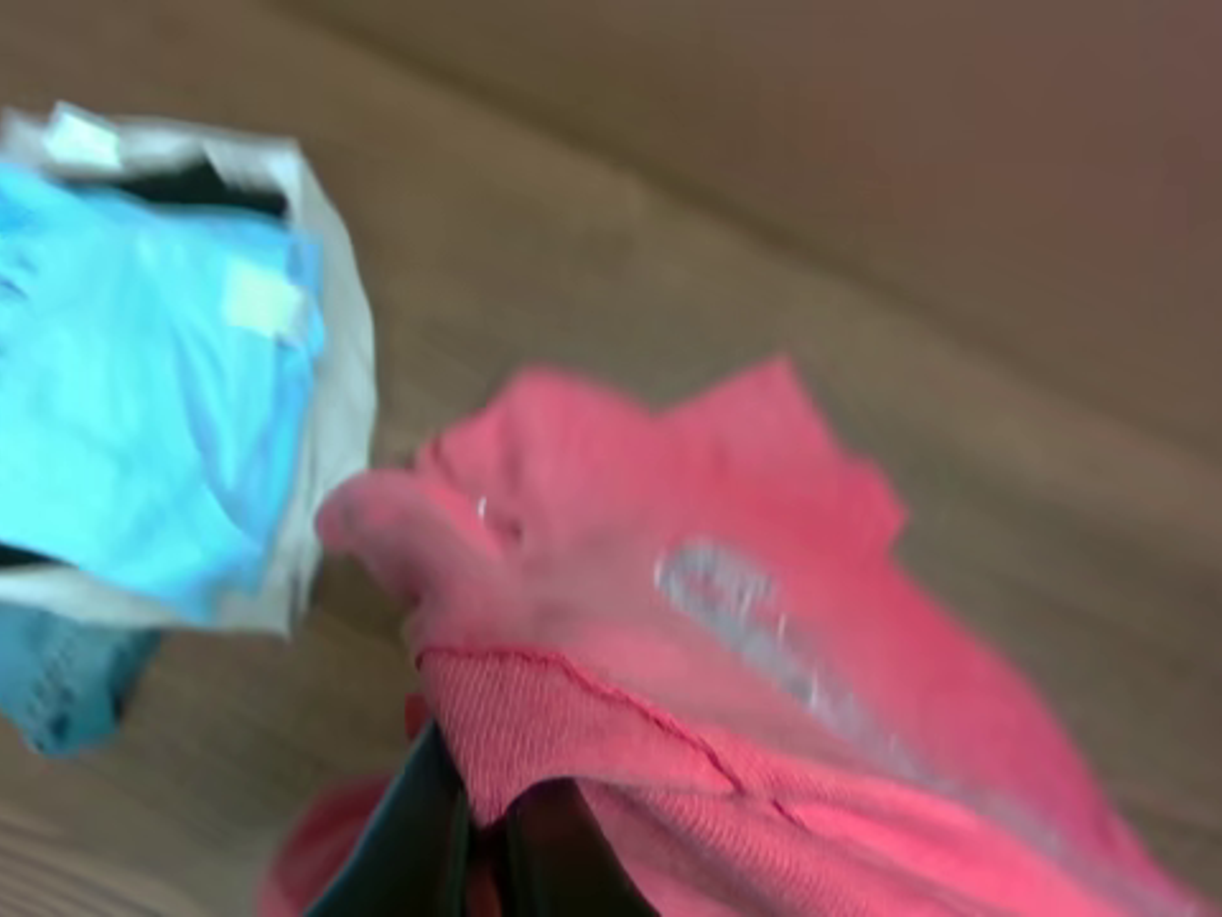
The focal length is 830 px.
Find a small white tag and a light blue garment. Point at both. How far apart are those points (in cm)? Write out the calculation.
Small white tag: pixel (268, 301), depth ~ 38.5 cm
Light blue garment: pixel (47, 342), depth ~ 35.2 cm
Gap across the image ~ 9.0 cm
Depth gap = 38.5 - 35.2 = 3.3 cm
Total distance = sqrt(gap across the image**2 + depth gap**2) = sqrt(9.0**2 + 3.3**2) = 9.6 cm
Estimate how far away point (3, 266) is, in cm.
36.3
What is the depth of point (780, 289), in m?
0.589
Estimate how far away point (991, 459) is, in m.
0.569
